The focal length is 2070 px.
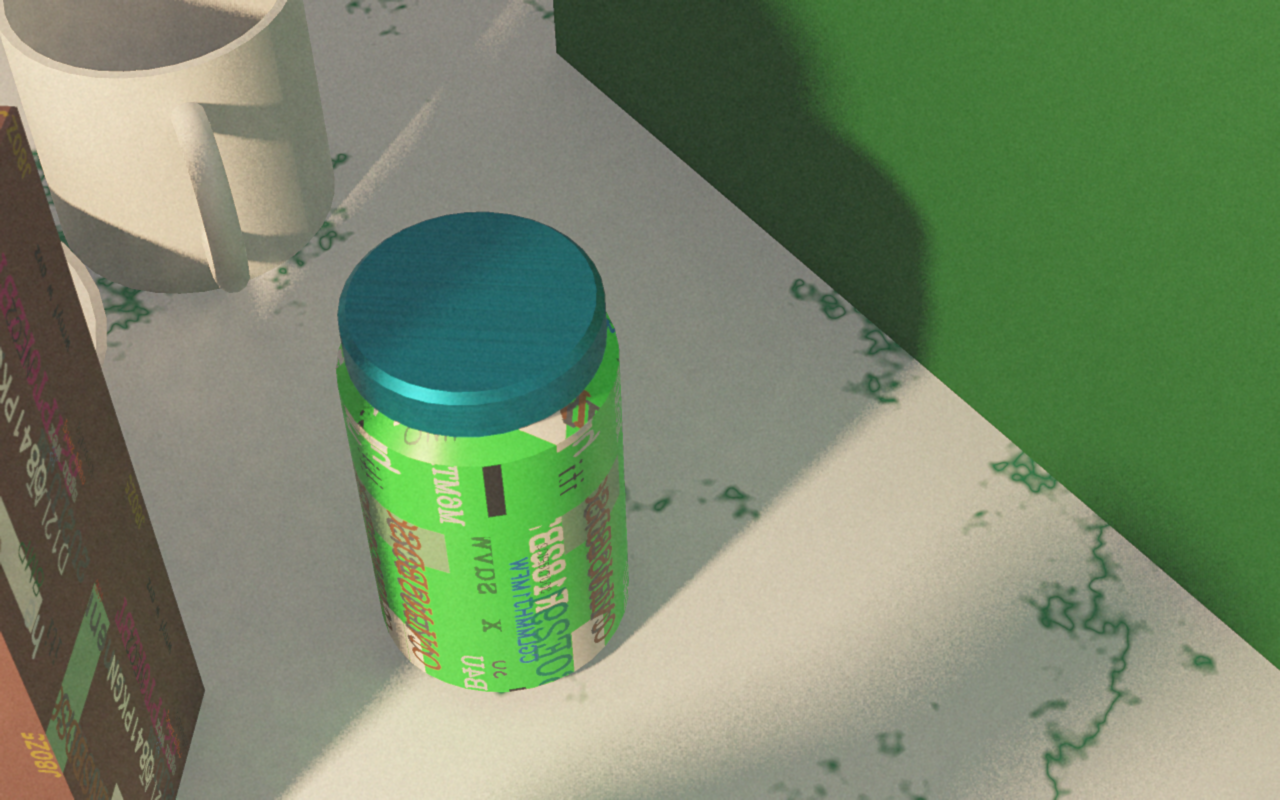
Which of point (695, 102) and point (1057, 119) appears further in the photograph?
point (695, 102)

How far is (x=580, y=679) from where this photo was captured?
1.785ft

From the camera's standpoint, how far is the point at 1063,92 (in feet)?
1.640

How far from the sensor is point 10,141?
391 millimetres

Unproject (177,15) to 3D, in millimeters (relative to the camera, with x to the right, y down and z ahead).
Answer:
(-149, -124, 666)

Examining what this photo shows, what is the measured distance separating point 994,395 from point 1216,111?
0.148 meters

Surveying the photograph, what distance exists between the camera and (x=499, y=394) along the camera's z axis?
45.5 centimetres

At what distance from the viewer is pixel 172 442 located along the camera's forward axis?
60.1 centimetres

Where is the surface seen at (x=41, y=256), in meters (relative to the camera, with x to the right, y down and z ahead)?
(-0.119, -0.028, 0.410)

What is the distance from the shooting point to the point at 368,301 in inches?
18.62

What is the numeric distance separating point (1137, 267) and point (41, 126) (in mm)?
318

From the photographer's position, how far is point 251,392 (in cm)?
61.3

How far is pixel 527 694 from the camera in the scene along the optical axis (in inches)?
21.31

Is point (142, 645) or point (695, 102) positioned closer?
point (142, 645)

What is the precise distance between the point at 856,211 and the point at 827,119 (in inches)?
1.15

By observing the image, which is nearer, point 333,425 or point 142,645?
point 142,645
